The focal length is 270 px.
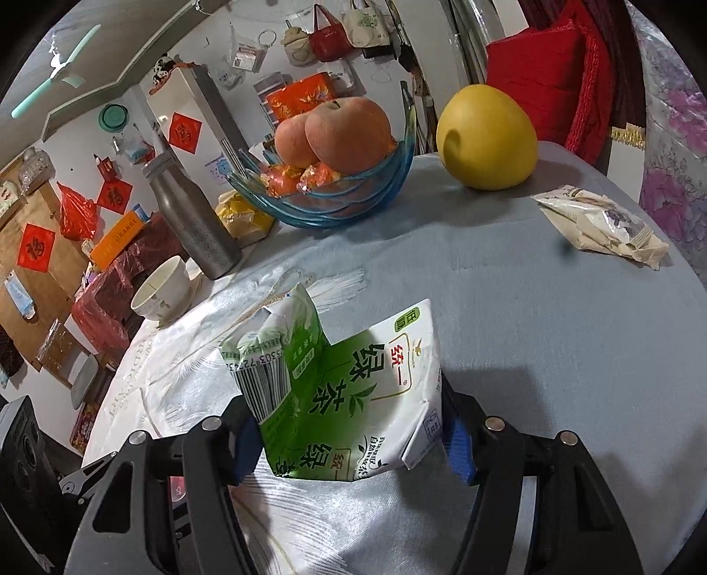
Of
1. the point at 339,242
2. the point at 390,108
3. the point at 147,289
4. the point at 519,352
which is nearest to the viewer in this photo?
the point at 519,352

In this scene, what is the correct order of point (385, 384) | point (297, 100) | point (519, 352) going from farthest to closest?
point (297, 100) > point (519, 352) > point (385, 384)

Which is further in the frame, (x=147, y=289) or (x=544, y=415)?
(x=147, y=289)

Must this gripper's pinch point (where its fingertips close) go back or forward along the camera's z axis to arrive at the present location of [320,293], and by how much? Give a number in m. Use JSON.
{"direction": "forward", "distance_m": 0.120}

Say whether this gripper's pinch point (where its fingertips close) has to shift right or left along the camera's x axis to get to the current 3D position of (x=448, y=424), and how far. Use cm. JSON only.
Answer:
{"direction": "right", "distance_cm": 3.1}

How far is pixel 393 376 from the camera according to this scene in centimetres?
9.8

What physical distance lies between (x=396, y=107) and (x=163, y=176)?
6.655ft

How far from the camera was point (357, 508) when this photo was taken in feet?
0.373

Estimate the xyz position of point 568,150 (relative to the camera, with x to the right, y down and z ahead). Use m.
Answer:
(0.360, -0.255, 0.303)

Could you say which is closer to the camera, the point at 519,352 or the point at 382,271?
the point at 519,352

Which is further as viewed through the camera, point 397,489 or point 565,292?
point 565,292

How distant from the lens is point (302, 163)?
10.94 inches

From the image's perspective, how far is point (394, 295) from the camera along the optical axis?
0.215 meters

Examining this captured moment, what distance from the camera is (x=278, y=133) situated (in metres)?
0.266

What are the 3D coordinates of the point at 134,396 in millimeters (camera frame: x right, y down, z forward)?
(-285, 123, 242)

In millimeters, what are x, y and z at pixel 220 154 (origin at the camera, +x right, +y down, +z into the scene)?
(-1129, -1206, 1806)

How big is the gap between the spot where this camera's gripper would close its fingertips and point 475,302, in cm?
10.5

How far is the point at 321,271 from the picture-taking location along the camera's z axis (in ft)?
0.894

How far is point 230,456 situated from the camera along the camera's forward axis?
6.3 cm

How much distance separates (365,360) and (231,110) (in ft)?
8.551

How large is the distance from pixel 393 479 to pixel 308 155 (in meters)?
0.301

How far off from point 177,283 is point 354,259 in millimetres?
265

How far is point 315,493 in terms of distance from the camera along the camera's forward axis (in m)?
0.126

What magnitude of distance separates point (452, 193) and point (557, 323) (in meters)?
0.212

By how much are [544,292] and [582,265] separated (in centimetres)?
5.1

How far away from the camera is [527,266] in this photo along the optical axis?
0.603 feet

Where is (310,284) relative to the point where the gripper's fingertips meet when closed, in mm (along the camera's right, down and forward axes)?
(-47, -51, 136)
